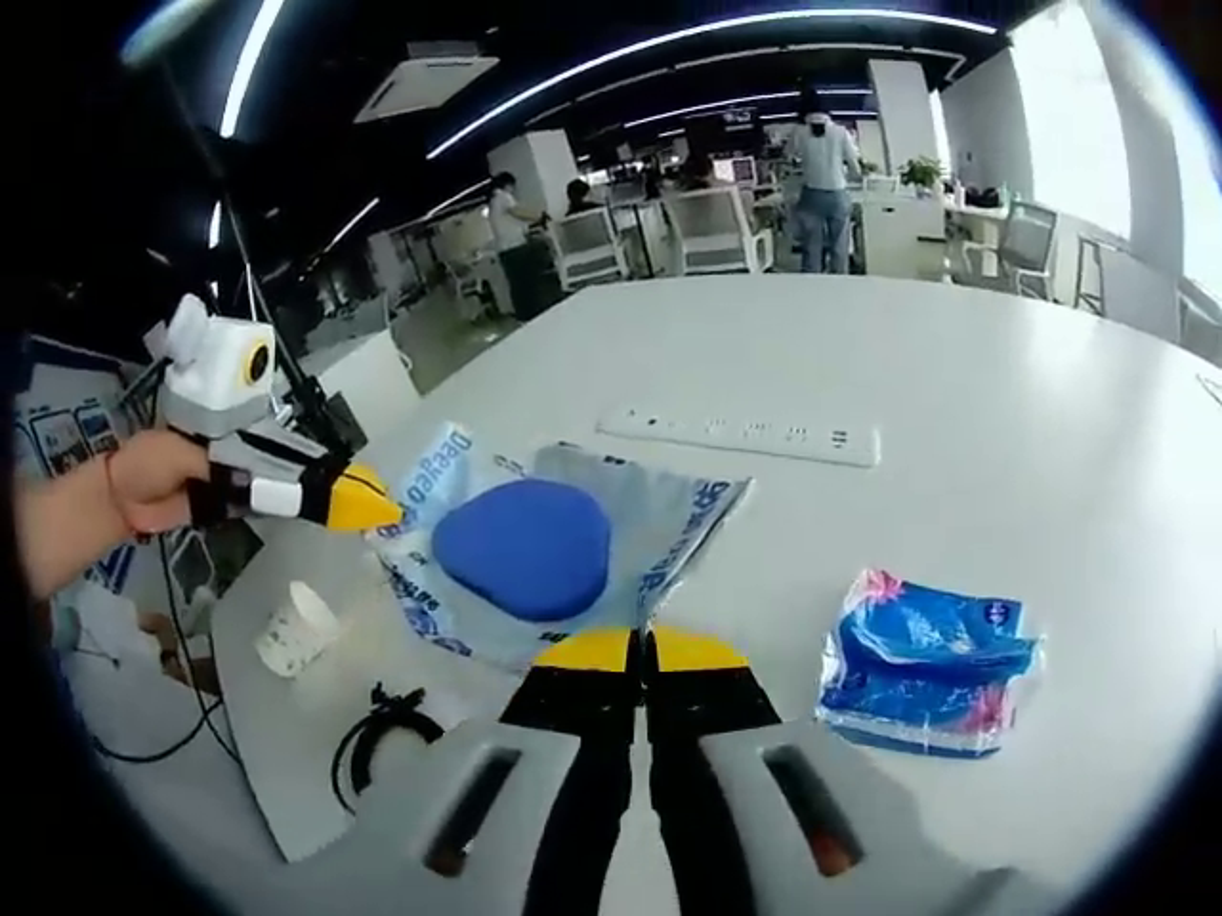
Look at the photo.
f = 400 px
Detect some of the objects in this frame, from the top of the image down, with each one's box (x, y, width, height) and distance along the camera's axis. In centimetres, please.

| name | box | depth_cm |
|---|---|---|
| green potted plant | [899, 156, 42, 41] | 188.6 |
| office chair | [663, 187, 110, 88] | 206.3 |
| office chair | [550, 208, 78, 84] | 259.3 |
| white power strip | [596, 408, 284, 60] | 32.6 |
| plastic packaging bag | [369, 424, 381, 248] | 15.9 |
| blue rounded pad | [432, 479, 179, 143] | 17.6 |

